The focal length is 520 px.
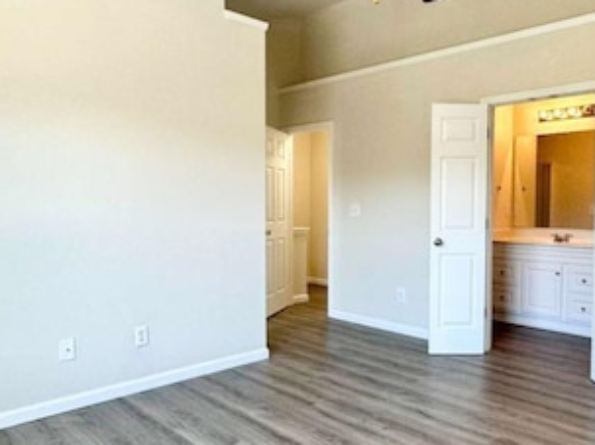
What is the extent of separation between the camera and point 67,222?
11.8ft

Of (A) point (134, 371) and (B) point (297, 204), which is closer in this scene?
(A) point (134, 371)

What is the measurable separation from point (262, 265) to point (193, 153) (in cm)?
106

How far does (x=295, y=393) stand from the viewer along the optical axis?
144 inches

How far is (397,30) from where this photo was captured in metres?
5.19

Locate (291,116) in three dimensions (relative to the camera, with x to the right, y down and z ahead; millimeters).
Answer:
(-16, -1264, 6288)

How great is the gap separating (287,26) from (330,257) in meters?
2.84

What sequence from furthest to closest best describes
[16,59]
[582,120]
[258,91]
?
[582,120] > [258,91] > [16,59]

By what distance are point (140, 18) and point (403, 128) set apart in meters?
2.48

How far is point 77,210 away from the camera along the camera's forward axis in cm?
363

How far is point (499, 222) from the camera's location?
5859 millimetres

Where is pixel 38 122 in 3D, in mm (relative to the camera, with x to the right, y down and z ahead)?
(-1557, -616, 3494)

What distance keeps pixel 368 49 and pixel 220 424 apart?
3999 millimetres

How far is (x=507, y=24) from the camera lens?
14.0 feet

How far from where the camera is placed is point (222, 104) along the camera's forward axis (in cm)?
417

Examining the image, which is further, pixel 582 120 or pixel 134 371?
pixel 582 120

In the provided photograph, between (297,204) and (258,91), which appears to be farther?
(297,204)

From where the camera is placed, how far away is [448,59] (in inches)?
181

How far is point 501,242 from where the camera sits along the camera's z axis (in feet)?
17.5

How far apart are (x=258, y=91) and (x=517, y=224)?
3492mm

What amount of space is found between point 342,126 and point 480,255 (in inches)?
84.4

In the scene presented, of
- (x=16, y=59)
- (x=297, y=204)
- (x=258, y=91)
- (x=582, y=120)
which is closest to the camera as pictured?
(x=16, y=59)

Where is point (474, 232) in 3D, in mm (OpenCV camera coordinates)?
(1562, 87, 4335)
